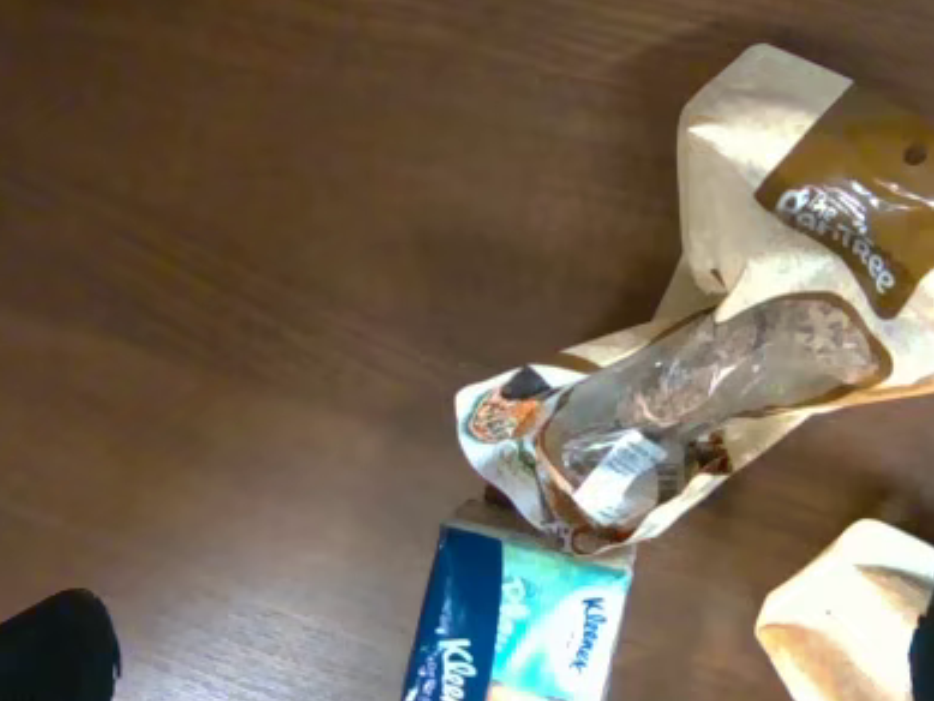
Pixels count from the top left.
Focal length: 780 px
How far do the fingertips need to slide left or right to match up with the beige snack bag located at (x=879, y=282)? Roughly is fine. Right: 12 centimeters.
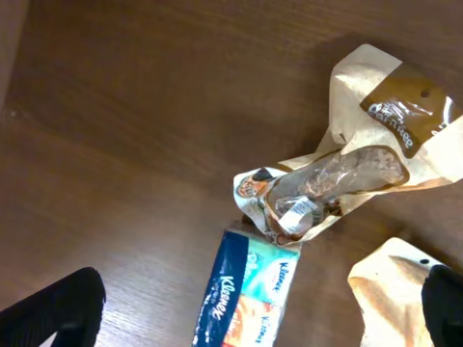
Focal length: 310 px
How far do the fingertips need to slide left or right to match up with the beige snack bag located at (x=403, y=144)? Roughly is fine. Right: 12 centimeters.
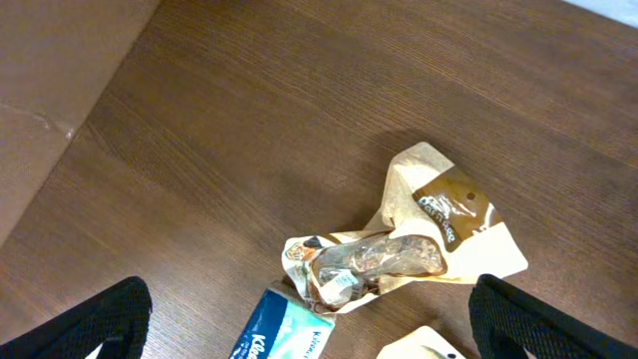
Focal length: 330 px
How far do the fingertips need to slide left or right to match up with the beige snack bag located at (x=435, y=237)? Roughly is fine. Right: 11 centimeters.
